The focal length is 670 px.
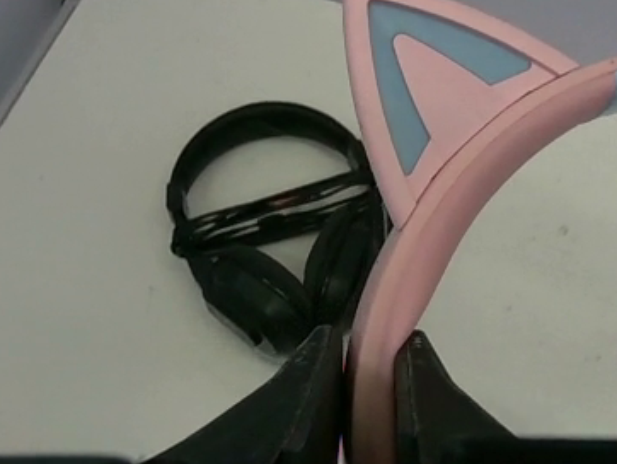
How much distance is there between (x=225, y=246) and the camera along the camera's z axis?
46.9 cm

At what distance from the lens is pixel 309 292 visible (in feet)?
1.419

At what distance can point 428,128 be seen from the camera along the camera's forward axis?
5.08 inches

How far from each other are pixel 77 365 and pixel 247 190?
0.179 m

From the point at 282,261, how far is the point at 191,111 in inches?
6.43

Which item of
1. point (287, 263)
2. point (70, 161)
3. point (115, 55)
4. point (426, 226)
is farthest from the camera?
point (115, 55)

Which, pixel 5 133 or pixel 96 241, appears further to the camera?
pixel 5 133

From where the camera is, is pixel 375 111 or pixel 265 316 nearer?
pixel 375 111

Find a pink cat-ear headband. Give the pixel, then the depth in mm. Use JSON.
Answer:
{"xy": [433, 183], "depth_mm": 125}

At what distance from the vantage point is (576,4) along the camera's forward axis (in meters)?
0.521

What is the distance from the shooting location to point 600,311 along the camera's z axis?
1.578 ft

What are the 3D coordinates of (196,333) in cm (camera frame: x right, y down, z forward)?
(-8.0, 7.4, 49.5)

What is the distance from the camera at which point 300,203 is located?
0.492m

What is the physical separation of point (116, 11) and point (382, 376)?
584mm

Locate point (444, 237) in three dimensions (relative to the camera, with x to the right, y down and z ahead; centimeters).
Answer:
(2.6, 0.1, 12.4)

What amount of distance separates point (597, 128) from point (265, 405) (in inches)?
20.86

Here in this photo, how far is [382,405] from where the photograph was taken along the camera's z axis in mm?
121

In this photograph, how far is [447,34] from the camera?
0.443 feet
